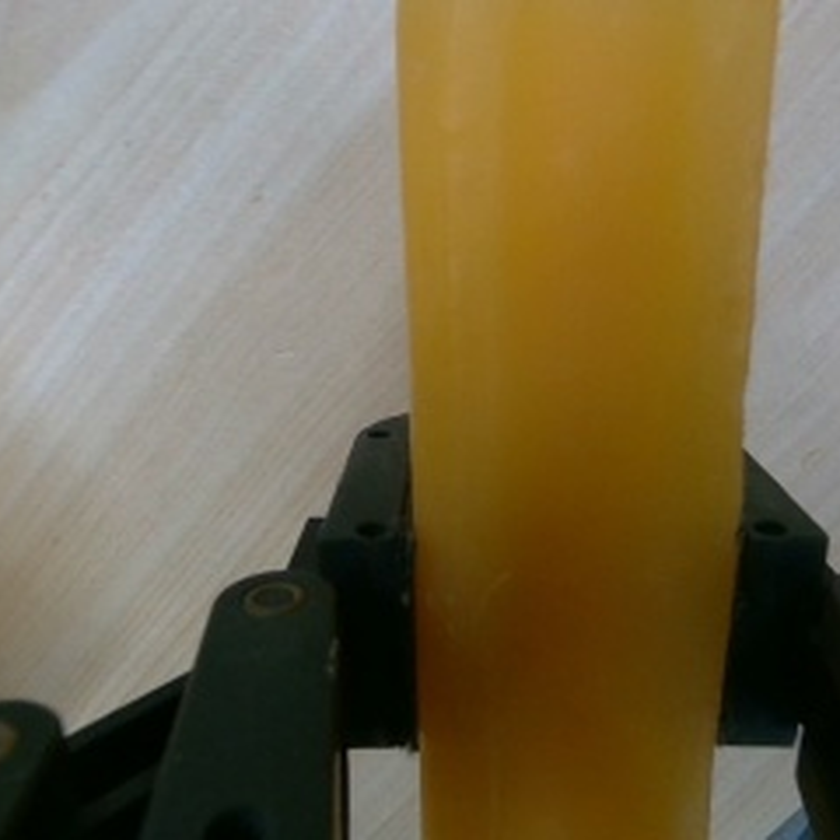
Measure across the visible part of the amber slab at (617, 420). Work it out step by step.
True size ~ 3.1 cm
Edge pixels: (411, 420), (743, 420)
Size in the image = 743 - 411 = 332 px
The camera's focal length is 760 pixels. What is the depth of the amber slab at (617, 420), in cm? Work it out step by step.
Distance = focal length * true size / size in the image = 760 * 3.1 / 332 = 7.1 cm
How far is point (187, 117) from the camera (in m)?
0.148
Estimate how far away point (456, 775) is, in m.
0.077
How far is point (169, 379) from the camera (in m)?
0.160
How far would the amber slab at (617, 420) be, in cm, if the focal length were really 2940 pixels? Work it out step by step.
Distance = focal length * true size / size in the image = 2940 * 3.1 / 332 = 27.5 cm
